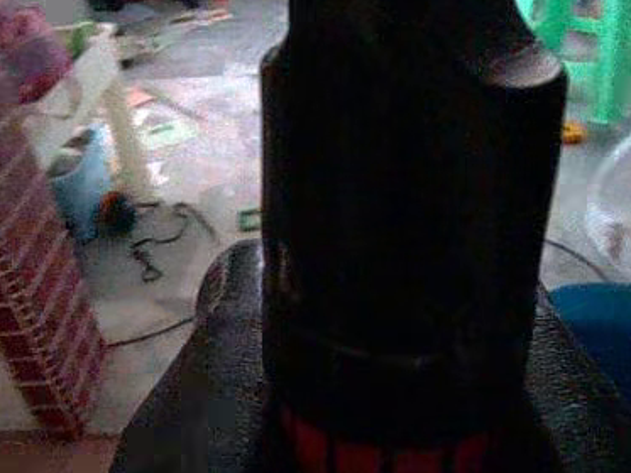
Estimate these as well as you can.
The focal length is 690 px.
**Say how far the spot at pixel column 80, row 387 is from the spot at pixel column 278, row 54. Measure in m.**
I'd say 1.01 metres.

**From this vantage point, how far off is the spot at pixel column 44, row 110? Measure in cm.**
I'd estimate 103 centimetres.

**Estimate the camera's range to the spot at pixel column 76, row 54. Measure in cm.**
About 122 centimetres.

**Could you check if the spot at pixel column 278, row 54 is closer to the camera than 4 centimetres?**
no

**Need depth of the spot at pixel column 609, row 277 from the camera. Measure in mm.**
It's 1157 millimetres away.

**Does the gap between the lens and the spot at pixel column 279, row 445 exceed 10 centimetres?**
no

